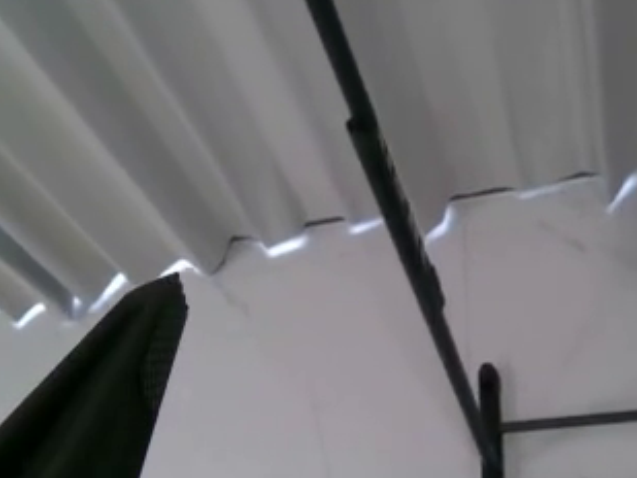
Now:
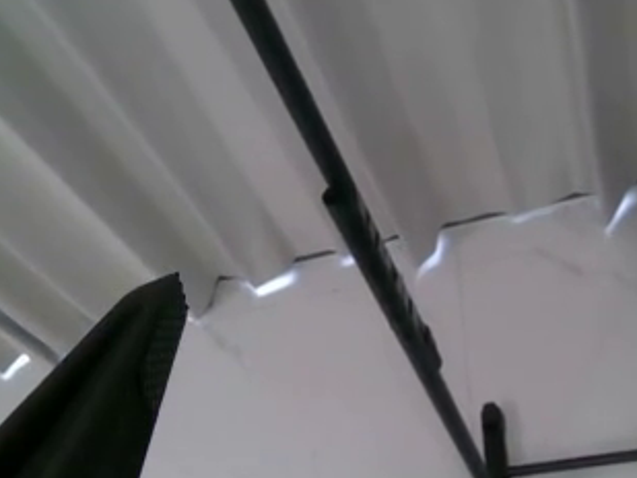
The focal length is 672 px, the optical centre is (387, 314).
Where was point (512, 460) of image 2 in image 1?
[505, 417]
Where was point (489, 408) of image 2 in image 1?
[486, 369]
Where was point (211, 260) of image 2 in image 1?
[226, 219]
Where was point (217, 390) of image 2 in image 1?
[226, 343]
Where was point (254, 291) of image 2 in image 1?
[267, 251]
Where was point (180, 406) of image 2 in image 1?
[189, 357]
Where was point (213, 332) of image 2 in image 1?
[225, 291]
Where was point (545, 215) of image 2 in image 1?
[551, 192]
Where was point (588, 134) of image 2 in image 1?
[596, 114]
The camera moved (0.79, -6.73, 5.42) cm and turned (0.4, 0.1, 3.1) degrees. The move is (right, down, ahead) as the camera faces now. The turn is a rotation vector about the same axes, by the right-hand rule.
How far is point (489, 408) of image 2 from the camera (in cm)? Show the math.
Same point in image 1: (486, 369)
Lens distortion: small
Without the rotation = (486, 369) rotated by (-0.4, -0.1, -3.1) degrees = (488, 368)
Shift in y = 368 − 408 = -40 px
Pixels from centre = 368 − 314 = 54 px
Depth = (focal length × move down − pixels from centre × move ahead) / shift = (672 × (-6.73) − 54 × 5.42) / (-40) = (-4522.56 − 292.68) / (-40) = -4815.24 / (-40) = 120.4 cm
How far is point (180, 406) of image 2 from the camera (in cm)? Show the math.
Same point in image 1: (189, 357)
Lens distortion: small
Without the rotation = (189, 357) rotated by (-0.4, -0.1, -3.1) degrees = (190, 372)
Shift in y = 372 − 406 = -34 px
Pixels from centre = 372 − 314 = 58 px
Depth = (focal length × move down − pixels from centre × move ahead) / shift = (672 × (-6.73) − 58 × 5.42) / (-34) = (-4522.56 − 314.36) / (-34) = -4836.92 / (-34) = 142.3 cm
